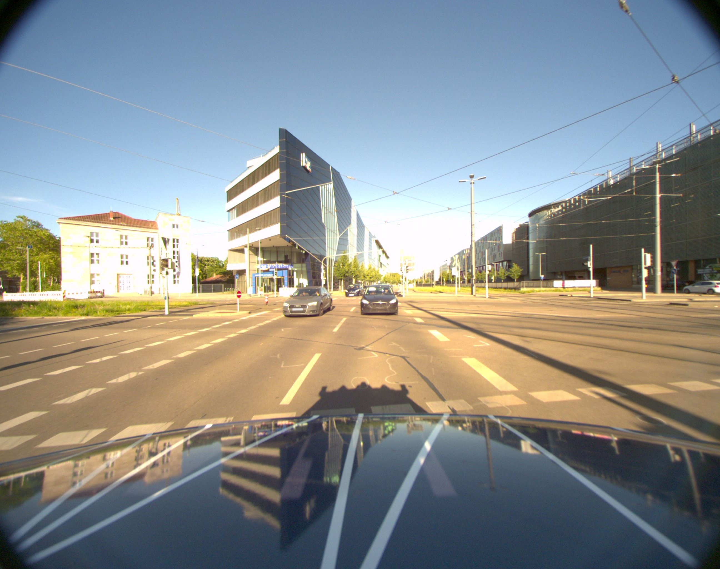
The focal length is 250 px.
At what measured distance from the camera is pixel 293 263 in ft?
145

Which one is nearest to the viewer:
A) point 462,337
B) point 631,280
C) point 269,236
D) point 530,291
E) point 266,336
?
point 462,337

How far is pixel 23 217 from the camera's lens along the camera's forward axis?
5469 cm

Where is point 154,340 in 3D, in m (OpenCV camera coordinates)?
(-6.76, 1.73, 8.24)

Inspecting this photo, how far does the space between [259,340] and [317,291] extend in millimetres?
5692

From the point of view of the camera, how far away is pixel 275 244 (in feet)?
140

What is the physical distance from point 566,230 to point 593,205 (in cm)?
1298

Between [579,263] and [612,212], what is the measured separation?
15.9 metres

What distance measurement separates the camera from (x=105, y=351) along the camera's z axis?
7070 millimetres

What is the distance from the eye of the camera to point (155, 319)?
13.3 metres

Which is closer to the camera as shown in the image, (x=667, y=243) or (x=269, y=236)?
(x=269, y=236)

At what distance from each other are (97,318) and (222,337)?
11505 millimetres

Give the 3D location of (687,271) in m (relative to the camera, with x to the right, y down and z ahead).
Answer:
(50.65, -2.53, 39.29)

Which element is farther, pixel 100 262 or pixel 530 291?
pixel 100 262

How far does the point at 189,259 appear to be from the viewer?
50.8 m

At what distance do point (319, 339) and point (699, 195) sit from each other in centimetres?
7036

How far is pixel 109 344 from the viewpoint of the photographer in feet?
25.8

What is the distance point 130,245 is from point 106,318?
43618 mm

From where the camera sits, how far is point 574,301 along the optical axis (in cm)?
1879

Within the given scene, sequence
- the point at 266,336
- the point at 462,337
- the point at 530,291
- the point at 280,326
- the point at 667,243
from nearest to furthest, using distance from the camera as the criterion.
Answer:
1. the point at 462,337
2. the point at 266,336
3. the point at 280,326
4. the point at 530,291
5. the point at 667,243

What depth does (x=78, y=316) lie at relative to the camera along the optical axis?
47.3 ft

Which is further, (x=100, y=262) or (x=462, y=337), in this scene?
(x=100, y=262)

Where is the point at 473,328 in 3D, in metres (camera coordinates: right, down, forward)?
(3.91, 1.44, 8.84)
